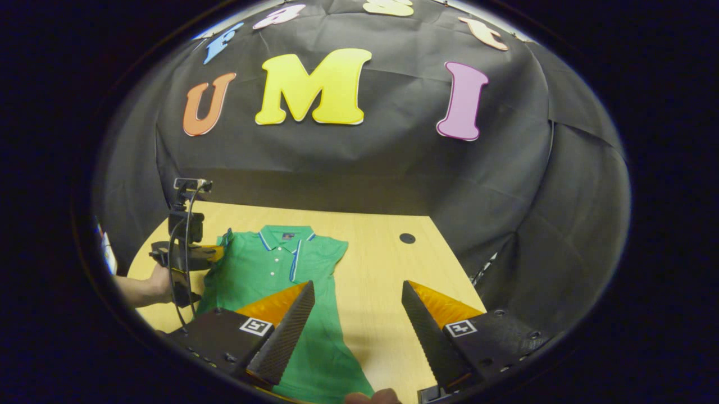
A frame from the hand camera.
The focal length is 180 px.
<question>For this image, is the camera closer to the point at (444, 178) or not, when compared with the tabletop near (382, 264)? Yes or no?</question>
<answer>no</answer>
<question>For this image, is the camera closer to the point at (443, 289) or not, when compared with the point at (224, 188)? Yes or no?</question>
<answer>yes</answer>
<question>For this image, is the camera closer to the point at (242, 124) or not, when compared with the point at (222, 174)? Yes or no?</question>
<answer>yes</answer>
